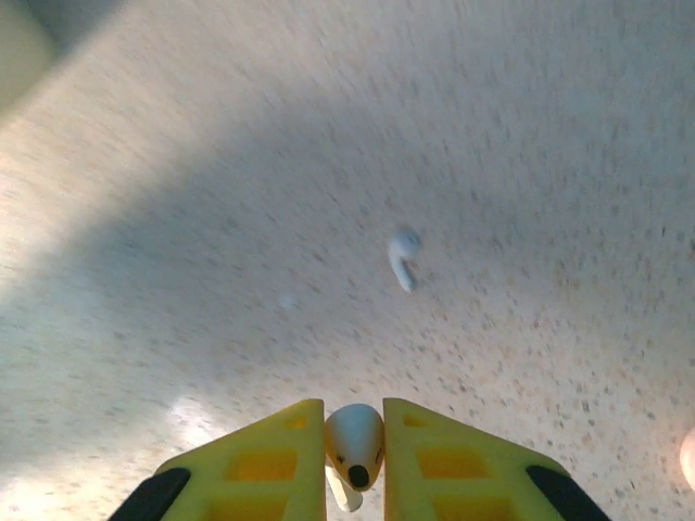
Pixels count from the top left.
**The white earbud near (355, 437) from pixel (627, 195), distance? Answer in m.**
roughly 0.213 metres

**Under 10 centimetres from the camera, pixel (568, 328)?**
nope

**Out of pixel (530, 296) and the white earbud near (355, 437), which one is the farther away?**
pixel (530, 296)

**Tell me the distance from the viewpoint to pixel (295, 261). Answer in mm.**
roughly 257 millimetres

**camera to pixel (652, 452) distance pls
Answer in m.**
roughly 0.197 metres

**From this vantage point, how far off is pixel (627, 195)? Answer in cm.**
roughly 22.2 centimetres

